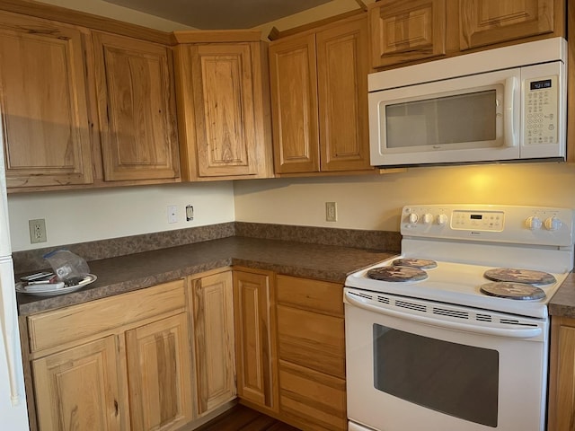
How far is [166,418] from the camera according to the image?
209cm

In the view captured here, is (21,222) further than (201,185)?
No

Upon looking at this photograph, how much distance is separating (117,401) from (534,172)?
2.08m

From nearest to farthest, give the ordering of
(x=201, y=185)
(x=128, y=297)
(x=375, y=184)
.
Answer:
1. (x=128, y=297)
2. (x=375, y=184)
3. (x=201, y=185)

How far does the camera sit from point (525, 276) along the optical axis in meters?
1.70

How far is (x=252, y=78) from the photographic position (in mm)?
2453

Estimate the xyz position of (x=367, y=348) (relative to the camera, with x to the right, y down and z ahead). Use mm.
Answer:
(341, 565, 1815)

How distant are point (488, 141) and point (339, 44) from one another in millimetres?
903

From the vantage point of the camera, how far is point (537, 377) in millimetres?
1395

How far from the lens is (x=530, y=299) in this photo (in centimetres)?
143

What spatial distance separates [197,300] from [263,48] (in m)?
1.46

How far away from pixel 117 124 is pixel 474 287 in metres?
1.83

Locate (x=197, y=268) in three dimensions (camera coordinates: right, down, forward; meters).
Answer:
(-0.46, 0.27, 2.17)

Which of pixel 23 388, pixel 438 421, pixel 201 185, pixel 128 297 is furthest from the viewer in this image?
pixel 201 185

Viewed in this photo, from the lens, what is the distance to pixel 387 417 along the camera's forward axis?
1.77 m

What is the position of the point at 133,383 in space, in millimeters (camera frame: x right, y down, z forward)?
(-698, 763, 1942)

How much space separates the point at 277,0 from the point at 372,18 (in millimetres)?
752

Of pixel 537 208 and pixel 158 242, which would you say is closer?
pixel 537 208

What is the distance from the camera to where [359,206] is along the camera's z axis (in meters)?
2.47

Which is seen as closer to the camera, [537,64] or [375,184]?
[537,64]

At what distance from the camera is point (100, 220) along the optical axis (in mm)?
2428

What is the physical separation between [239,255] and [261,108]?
0.86 metres

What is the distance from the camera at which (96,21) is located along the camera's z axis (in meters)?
2.07
